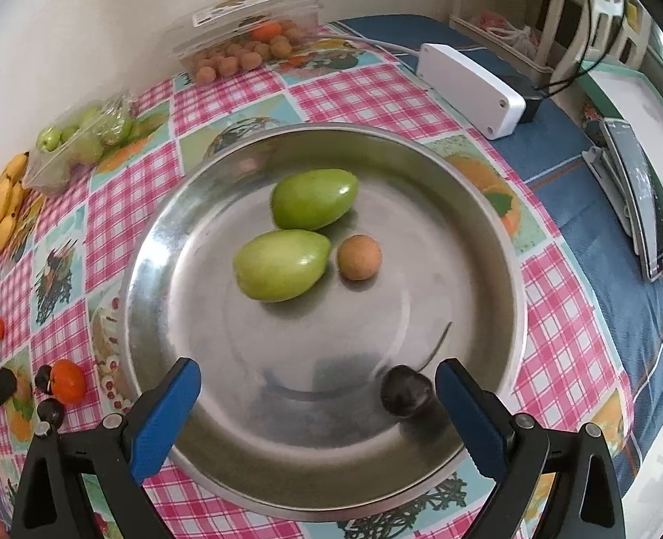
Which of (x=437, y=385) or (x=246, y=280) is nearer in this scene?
(x=437, y=385)

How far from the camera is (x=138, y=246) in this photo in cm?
15.0

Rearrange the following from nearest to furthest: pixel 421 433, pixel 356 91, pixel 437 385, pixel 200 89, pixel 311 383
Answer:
pixel 437 385
pixel 421 433
pixel 311 383
pixel 356 91
pixel 200 89

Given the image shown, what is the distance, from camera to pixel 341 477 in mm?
114

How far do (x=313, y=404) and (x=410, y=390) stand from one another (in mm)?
53

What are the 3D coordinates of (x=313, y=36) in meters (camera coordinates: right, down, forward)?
(-0.017, -0.289, 0.264)

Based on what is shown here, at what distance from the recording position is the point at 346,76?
24.2 cm

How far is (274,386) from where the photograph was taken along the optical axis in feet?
0.479

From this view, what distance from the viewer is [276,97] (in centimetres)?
23.6

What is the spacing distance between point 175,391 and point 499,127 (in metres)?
0.275

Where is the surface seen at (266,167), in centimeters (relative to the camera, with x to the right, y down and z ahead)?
(-4.4, -7.0, 18.5)

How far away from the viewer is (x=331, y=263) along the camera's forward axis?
171mm

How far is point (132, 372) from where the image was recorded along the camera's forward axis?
0.121 m

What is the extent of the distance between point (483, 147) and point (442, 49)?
108mm

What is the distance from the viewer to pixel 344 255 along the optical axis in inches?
5.99

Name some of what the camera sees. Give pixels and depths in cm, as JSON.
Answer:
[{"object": "round shiny steel dish", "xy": [168, 258], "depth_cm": 16.4}]

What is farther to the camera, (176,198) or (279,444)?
(176,198)

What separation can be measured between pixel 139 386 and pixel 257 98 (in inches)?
10.34
